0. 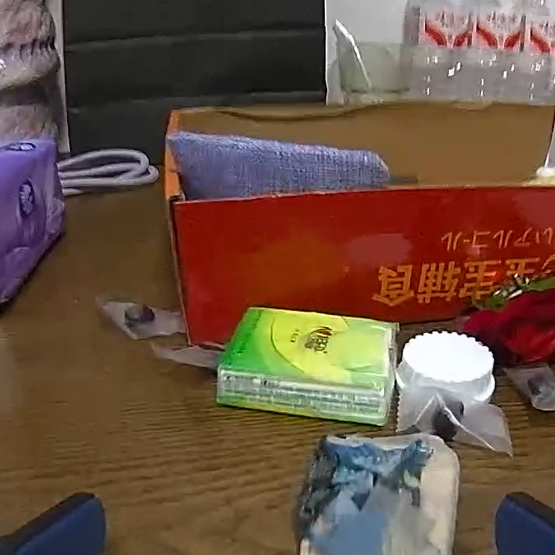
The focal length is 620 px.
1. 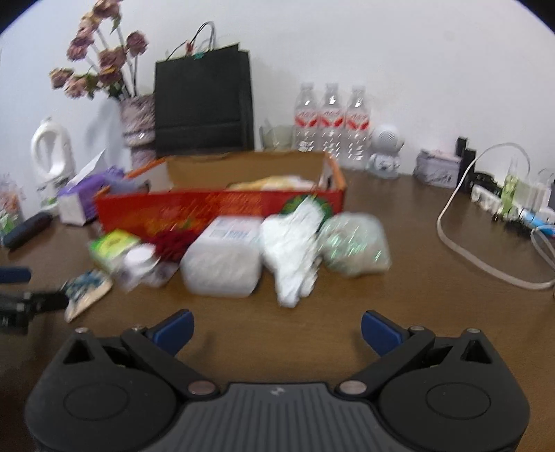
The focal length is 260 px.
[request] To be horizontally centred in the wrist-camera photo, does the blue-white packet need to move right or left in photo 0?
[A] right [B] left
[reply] [B]
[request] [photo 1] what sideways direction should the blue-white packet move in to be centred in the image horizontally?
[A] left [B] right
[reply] [B]
